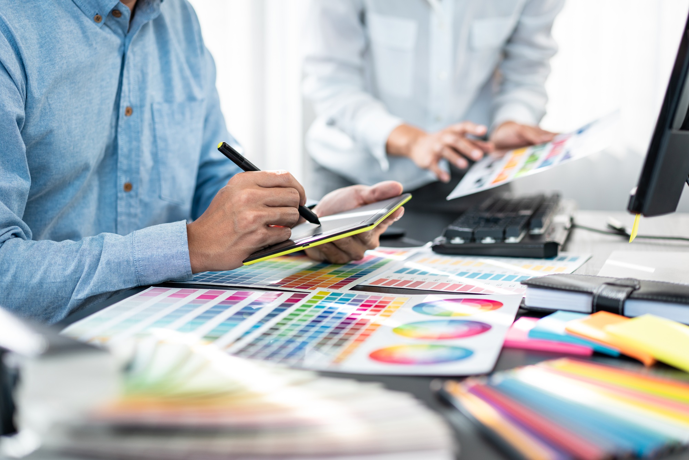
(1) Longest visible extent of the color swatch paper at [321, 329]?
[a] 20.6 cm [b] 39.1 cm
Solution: b
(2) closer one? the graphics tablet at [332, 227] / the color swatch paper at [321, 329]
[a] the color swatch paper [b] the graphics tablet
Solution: a
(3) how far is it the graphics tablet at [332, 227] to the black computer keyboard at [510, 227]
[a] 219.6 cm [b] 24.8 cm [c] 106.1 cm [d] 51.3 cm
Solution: b
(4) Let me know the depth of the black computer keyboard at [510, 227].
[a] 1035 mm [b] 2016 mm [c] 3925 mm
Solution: a
